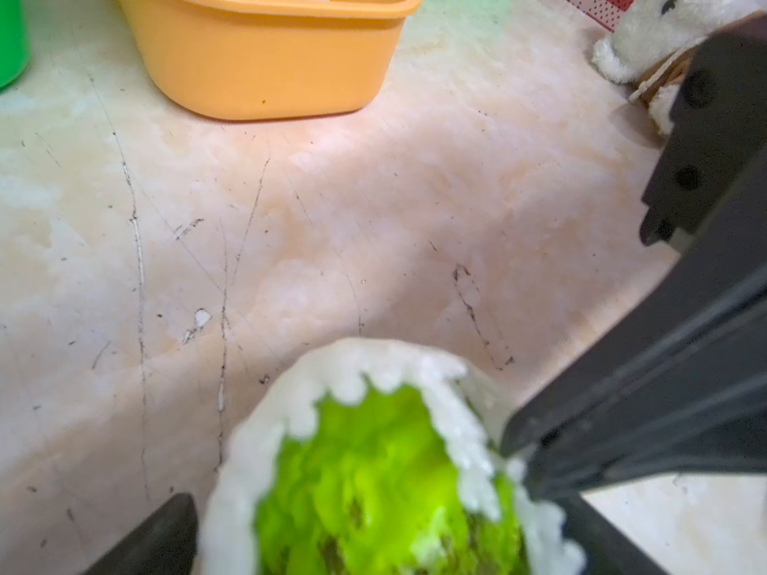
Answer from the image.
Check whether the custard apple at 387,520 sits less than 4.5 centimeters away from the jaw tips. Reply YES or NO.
YES

